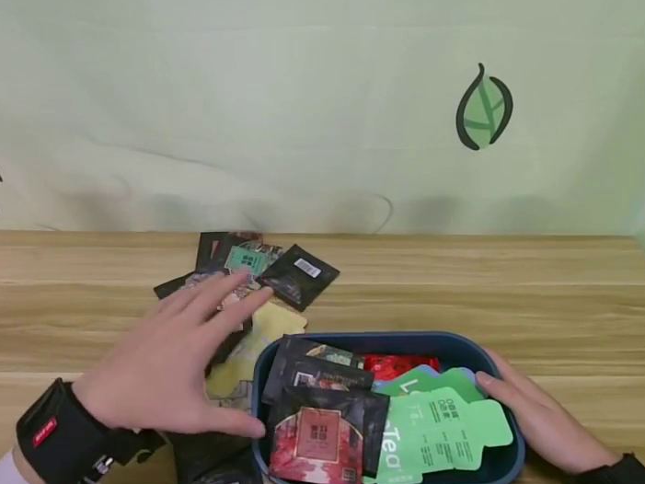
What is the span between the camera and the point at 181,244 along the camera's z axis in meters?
0.669

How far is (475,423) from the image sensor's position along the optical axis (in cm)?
45.6

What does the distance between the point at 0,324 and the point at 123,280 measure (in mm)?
155

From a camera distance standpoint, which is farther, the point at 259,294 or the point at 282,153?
the point at 282,153

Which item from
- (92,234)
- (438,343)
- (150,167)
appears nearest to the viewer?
(438,343)

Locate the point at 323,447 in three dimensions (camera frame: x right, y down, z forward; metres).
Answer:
(0.000, 0.201, 0.430)

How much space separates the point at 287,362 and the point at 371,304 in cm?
16.7

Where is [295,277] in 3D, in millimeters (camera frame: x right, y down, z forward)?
(-38, 53, 640)

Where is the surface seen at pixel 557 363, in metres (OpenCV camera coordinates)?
(0.267, 0.154, 0.577)

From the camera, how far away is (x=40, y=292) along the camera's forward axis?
604 millimetres

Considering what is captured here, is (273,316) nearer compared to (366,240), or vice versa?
(273,316)

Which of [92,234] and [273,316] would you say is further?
[92,234]

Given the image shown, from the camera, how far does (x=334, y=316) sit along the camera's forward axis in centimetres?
60.5

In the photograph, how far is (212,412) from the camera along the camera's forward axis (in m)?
0.381

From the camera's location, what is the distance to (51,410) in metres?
0.340

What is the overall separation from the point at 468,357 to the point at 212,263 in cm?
34.0

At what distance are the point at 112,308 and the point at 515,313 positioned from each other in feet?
1.668

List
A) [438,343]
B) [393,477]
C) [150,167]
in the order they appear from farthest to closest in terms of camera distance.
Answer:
[150,167] > [438,343] > [393,477]

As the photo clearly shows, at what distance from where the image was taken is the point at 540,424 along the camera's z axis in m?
0.445

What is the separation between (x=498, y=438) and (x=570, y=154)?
37.1cm

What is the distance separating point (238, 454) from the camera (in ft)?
1.570

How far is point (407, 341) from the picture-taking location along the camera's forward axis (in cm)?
52.2

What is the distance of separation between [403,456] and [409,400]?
5.4 centimetres
